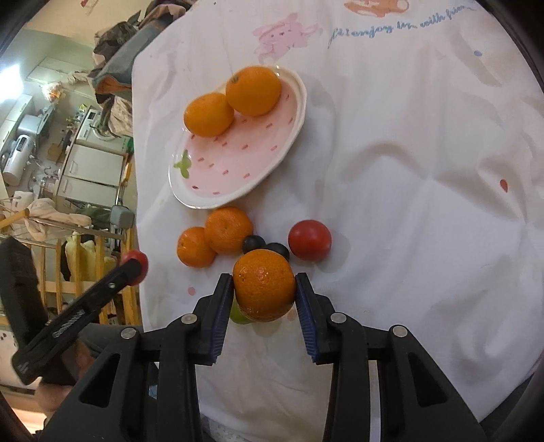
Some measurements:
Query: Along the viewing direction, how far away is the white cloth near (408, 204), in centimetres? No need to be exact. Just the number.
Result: 12
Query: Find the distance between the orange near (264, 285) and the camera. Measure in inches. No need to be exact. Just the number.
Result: 4
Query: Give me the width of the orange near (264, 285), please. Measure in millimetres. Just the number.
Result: 32
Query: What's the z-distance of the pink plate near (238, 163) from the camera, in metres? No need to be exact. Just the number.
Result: 0.22
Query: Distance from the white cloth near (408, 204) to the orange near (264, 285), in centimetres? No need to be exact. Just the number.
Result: 11
